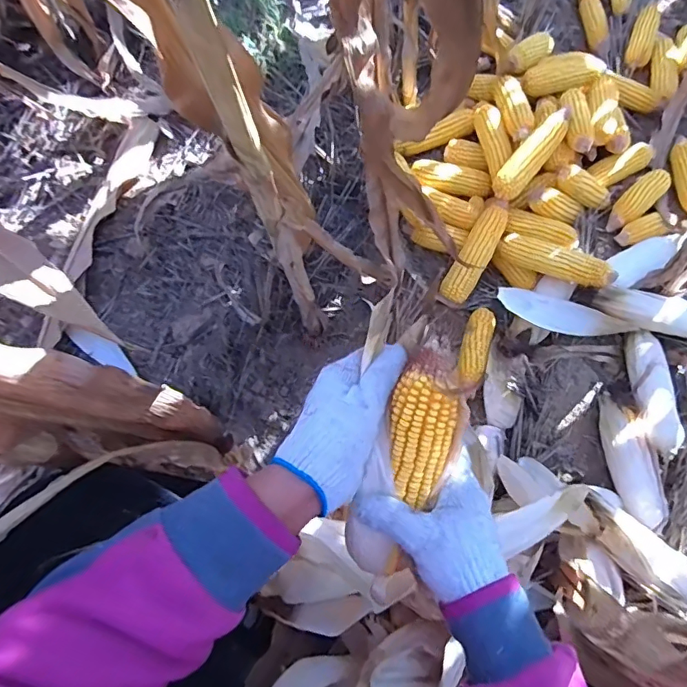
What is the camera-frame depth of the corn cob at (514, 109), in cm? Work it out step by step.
Edges: (500, 77), (525, 139)
Physical size across the line of sight ≈ 13.2 cm
Size in pixels = √((525 − 500)² + (139 − 77)²) = 67 px
Focal length ≈ 500 px
Distance from the camera = focal length × physical size ÷ size in pixels = 500 × 13.2 ÷ 67 = 98.5 cm
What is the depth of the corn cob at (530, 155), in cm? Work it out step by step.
Edges: (566, 110), (497, 198)
Physical size across the line of sight ≈ 20.9 cm
Size in pixels = √((566 − 497)² + (198 − 110)²) = 112 px
Distance from the camera = focal length × physical size ÷ size in pixels = 500 × 20.9 ÷ 112 = 93.3 cm
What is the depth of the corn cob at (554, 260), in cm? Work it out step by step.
Edges: (498, 245), (614, 277)
Physical size across the line of sight ≈ 21.8 cm
Size in pixels = √((614 − 498)² + (277 − 245)²) = 120 px
Distance from the camera = focal length × physical size ÷ size in pixels = 500 × 21.8 ÷ 120 = 90.8 cm
